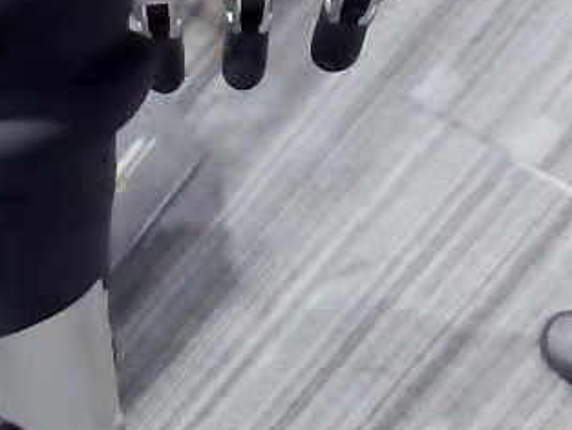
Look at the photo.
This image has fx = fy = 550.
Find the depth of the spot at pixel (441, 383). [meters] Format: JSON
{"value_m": 0.566}
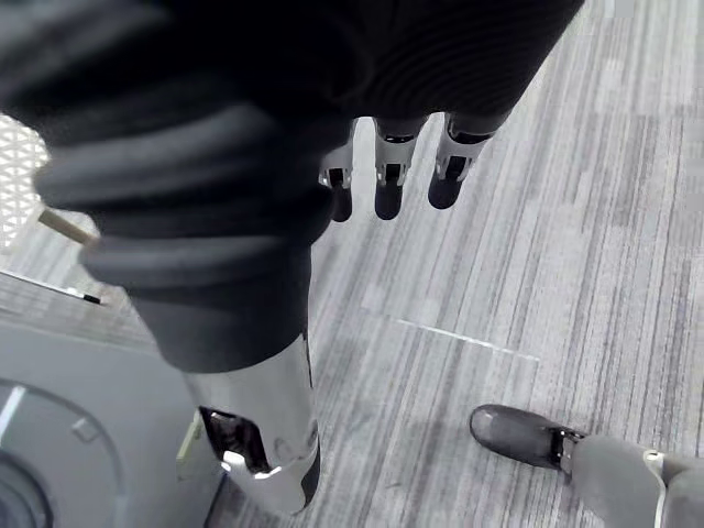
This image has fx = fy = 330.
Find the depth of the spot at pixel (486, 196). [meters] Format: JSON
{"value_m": 0.645}
